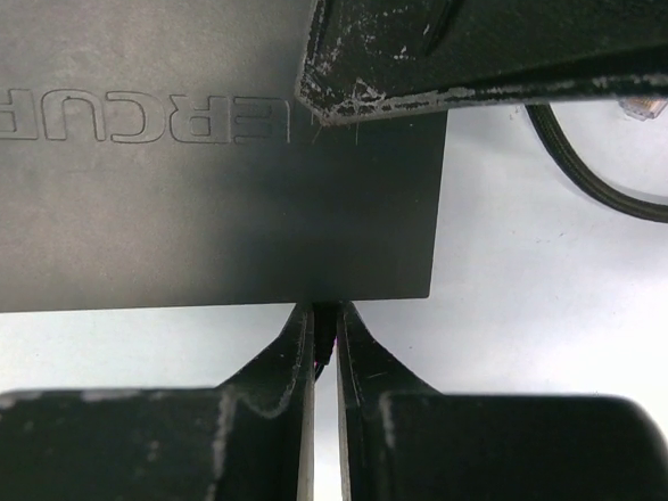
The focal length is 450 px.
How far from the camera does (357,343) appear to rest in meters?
0.103

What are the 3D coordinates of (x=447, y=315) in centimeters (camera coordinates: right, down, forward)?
(4.2, 2.5, 16.6)

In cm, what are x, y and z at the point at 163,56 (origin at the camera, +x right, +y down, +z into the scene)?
(-4.1, -4.6, 10.5)

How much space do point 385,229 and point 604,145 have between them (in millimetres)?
92

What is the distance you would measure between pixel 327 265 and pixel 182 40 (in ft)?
0.221

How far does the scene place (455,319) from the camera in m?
0.167

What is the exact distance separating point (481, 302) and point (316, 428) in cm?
10.1

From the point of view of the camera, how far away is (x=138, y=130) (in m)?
0.109

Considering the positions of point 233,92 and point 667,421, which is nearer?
point 233,92

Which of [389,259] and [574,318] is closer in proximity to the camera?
[389,259]

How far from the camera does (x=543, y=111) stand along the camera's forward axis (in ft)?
0.450

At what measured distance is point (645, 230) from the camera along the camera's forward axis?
0.557 feet

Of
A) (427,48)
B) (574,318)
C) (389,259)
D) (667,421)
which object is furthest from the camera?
(667,421)

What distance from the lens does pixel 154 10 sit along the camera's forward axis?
0.102 metres

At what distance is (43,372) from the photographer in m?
0.147

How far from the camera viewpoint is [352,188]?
4.80 inches

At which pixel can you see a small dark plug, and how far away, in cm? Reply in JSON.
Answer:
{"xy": [324, 321], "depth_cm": 12.1}
